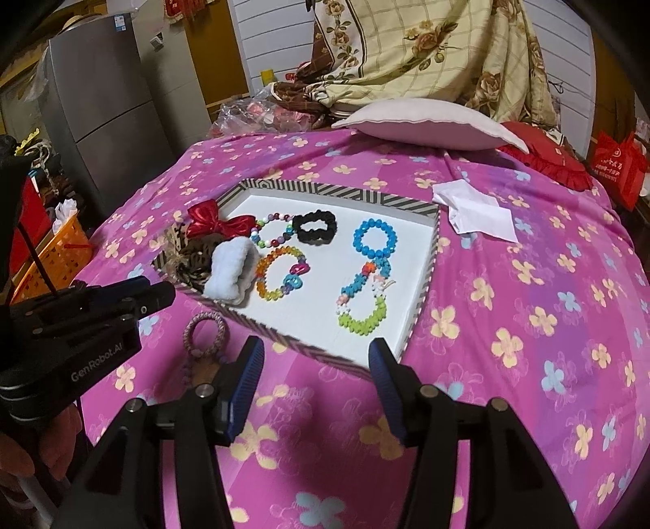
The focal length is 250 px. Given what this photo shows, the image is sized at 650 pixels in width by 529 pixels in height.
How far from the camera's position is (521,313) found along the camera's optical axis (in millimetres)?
200

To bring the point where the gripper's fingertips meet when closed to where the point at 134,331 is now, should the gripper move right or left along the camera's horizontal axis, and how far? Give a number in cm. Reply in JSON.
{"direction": "left", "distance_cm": 8.6}

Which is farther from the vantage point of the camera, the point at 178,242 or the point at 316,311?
the point at 178,242

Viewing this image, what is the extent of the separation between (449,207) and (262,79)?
1.157 meters

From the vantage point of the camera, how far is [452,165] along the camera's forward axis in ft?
1.276

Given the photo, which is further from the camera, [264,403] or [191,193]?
[191,193]

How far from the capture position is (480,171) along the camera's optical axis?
1.260 feet

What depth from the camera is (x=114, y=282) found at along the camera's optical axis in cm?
34.3

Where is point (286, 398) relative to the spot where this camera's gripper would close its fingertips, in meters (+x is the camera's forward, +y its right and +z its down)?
(0.065, -0.024, 0.066)

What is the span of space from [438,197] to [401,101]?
0.288 metres

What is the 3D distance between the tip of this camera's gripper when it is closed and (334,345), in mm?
96

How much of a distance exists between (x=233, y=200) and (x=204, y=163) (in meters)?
0.350

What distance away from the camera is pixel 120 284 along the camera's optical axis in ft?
0.490

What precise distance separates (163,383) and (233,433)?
0.208m

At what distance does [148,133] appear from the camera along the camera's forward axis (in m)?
1.007

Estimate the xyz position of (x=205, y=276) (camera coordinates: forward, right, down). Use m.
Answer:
(0.301, -0.139, -0.003)

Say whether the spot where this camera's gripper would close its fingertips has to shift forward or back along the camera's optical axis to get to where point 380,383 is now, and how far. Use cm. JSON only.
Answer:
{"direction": "back", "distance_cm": 3.3}

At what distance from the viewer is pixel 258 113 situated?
0.807 meters

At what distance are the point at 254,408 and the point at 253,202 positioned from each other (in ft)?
1.101

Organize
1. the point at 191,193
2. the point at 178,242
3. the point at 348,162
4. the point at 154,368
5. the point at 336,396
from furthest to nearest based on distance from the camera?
the point at 191,193, the point at 348,162, the point at 178,242, the point at 154,368, the point at 336,396

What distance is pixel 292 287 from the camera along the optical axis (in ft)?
0.888

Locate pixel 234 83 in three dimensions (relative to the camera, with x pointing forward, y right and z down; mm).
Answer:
(993, -430, -1055)

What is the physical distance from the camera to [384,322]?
0.227 metres

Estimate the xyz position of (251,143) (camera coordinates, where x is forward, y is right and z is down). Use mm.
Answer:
(704, -201, -438)

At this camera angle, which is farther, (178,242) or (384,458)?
(178,242)

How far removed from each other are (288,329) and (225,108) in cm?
87.6

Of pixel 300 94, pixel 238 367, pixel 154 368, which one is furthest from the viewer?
pixel 300 94
